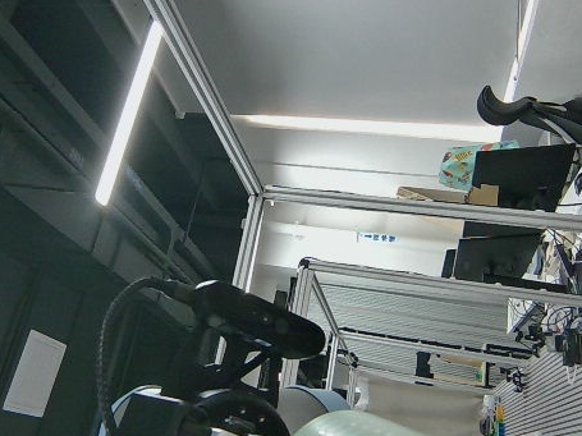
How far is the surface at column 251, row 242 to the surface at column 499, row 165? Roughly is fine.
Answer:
~1.0 m
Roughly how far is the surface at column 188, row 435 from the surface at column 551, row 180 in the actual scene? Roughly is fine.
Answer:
~2.1 m
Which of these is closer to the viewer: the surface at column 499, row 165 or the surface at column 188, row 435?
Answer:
The surface at column 188, row 435
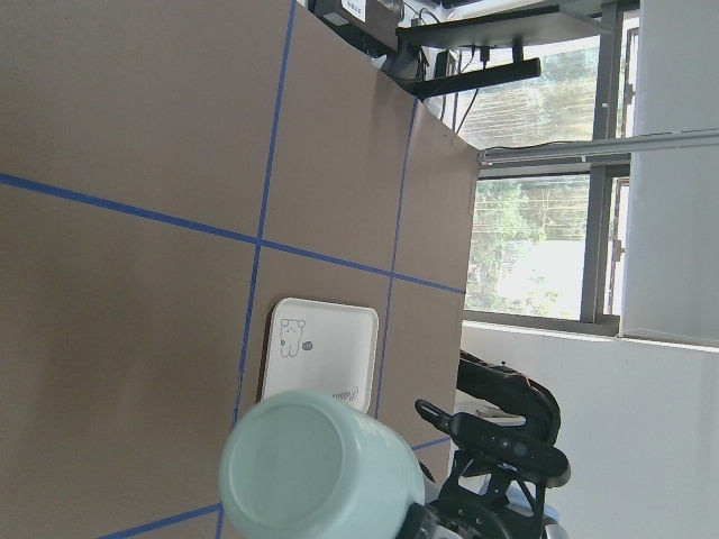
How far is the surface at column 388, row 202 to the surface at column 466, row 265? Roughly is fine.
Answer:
~0.4 m
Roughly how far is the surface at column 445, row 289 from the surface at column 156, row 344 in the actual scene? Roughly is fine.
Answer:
~0.8 m
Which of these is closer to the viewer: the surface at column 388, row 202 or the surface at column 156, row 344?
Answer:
The surface at column 156, row 344
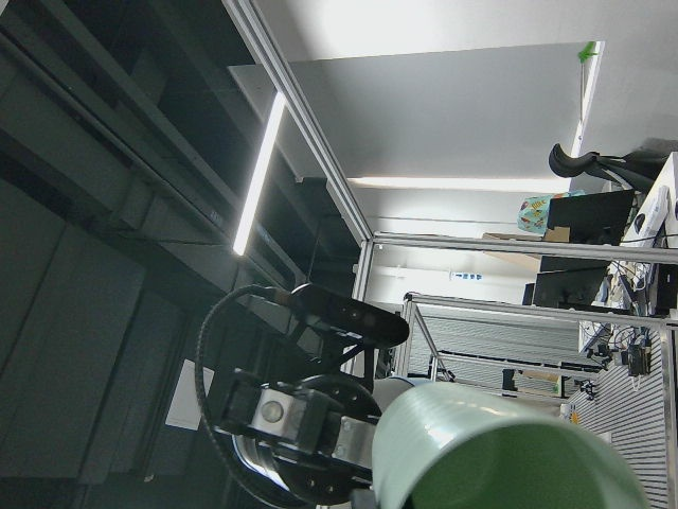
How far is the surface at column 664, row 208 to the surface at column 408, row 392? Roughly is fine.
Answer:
~2.2 m
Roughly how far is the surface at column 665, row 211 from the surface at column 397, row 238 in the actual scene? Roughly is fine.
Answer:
~1.3 m
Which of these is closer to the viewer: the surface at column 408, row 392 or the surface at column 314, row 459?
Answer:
The surface at column 408, row 392
